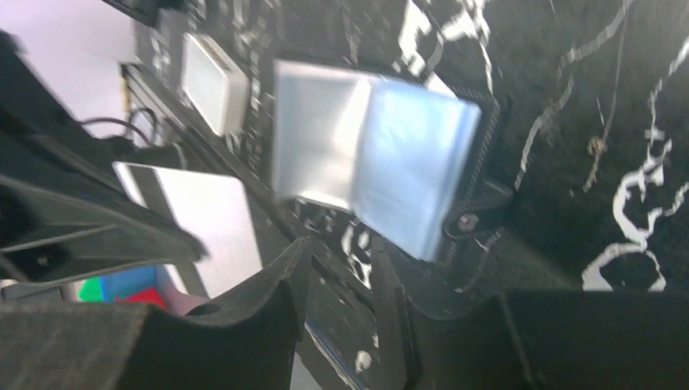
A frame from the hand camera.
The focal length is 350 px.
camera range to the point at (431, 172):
0.19m.
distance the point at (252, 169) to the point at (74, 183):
0.24m.
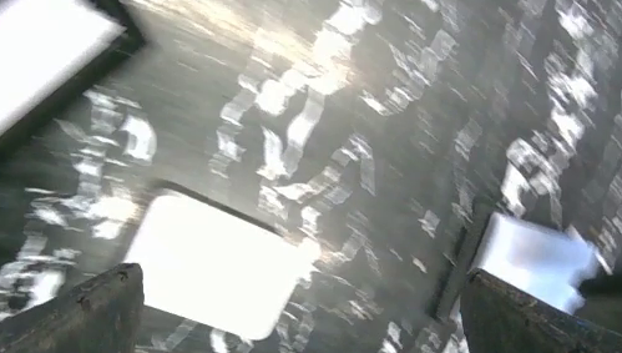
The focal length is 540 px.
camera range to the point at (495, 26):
0.41m.
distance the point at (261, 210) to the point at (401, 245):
0.12m.
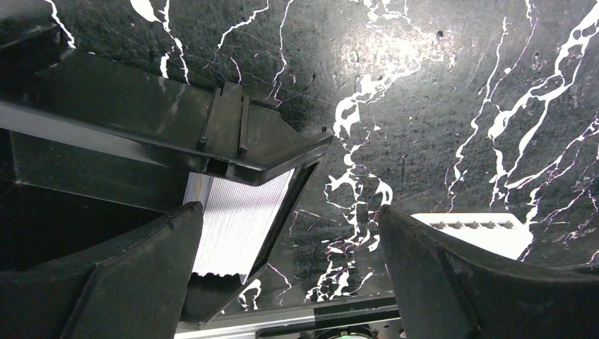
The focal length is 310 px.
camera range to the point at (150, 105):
0.12m.
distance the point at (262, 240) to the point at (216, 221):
0.03m.
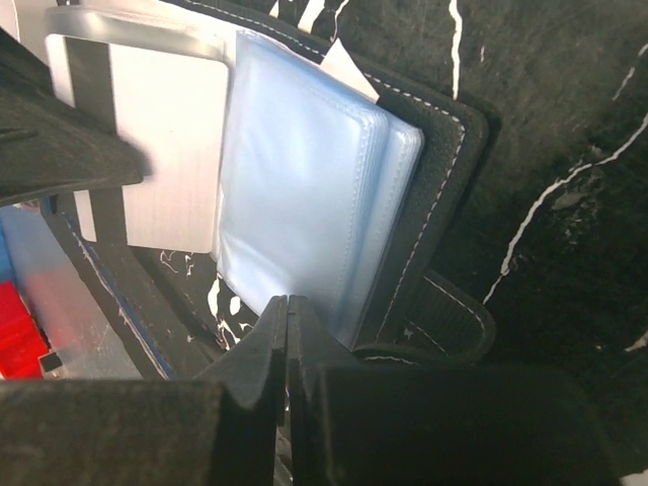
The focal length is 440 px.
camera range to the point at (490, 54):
0.09m.
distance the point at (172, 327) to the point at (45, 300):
0.45m.
